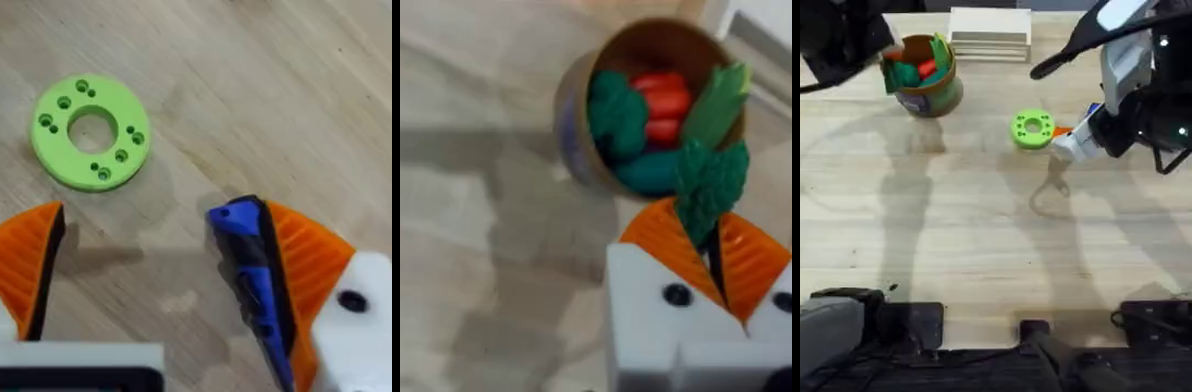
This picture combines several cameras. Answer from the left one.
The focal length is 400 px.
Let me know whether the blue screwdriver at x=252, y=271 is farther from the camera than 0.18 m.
Yes.
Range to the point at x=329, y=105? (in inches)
15.4 in or so.
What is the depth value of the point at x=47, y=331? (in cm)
The camera is 28.0 cm from the point at x=47, y=331.
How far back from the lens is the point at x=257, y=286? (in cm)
Somewhere near 30.6 cm.
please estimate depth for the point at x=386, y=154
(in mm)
Roughly 405 mm from the viewpoint.
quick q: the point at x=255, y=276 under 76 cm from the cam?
Yes.
